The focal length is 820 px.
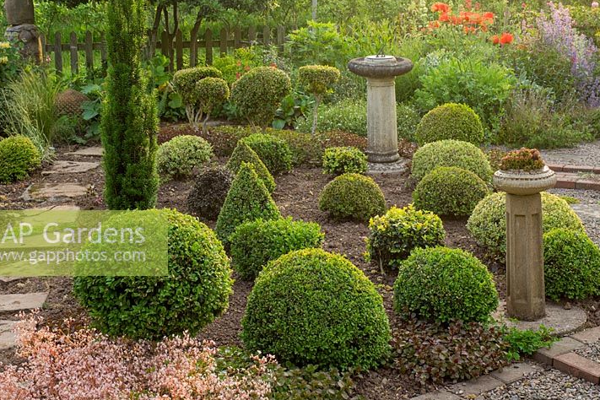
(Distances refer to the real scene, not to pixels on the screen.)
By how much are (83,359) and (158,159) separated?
14.3 ft

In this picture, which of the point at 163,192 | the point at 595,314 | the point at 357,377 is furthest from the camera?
the point at 163,192

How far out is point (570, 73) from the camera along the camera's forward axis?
10913mm

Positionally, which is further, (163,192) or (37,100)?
(37,100)

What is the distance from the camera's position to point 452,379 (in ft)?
14.4

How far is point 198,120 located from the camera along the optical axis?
10705 mm

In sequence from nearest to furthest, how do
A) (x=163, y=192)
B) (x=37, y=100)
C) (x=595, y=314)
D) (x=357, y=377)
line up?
(x=357, y=377)
(x=595, y=314)
(x=163, y=192)
(x=37, y=100)

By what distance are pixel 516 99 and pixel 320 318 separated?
6.44 metres

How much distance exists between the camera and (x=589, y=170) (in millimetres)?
8461

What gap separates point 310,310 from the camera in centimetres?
421

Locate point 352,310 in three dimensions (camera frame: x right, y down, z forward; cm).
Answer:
(27, 57, 426)

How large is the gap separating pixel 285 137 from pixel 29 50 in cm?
394

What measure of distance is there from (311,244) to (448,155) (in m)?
2.44

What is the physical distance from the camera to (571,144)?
31.6 ft

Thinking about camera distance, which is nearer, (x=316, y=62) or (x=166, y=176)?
(x=166, y=176)

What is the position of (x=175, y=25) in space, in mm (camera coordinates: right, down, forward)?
(-1932, -2715, 12715)

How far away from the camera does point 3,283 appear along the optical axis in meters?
5.64

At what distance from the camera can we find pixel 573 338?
15.8 ft

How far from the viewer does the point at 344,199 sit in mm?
6772

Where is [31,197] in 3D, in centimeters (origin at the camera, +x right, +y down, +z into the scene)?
(-246, -2, 750)

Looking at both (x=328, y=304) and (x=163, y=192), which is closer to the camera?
(x=328, y=304)

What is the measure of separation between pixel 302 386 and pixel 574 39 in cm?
871

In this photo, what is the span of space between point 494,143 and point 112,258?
6507mm
